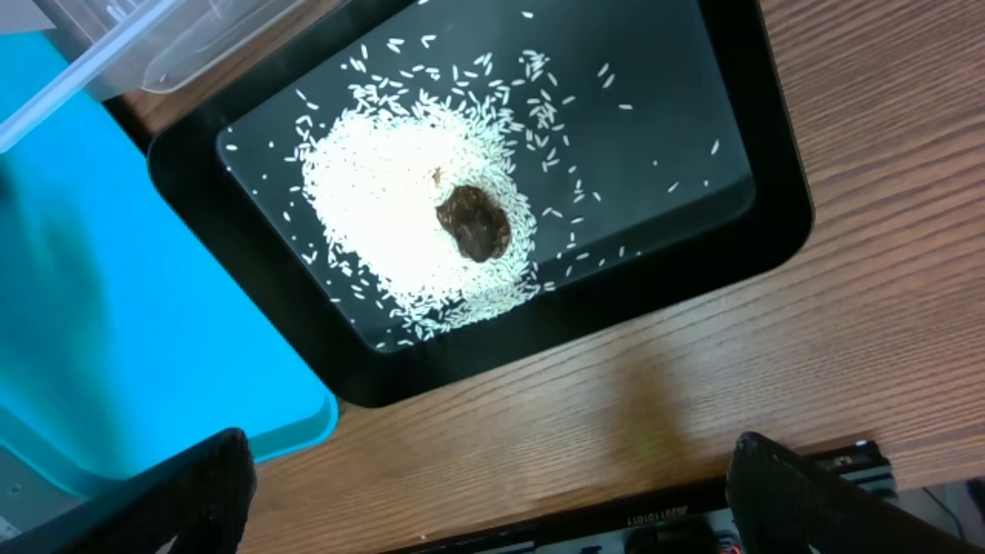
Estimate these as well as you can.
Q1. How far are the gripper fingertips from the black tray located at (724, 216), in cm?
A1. 21.5 cm

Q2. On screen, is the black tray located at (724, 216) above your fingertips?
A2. yes

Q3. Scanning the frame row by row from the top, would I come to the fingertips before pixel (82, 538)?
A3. yes

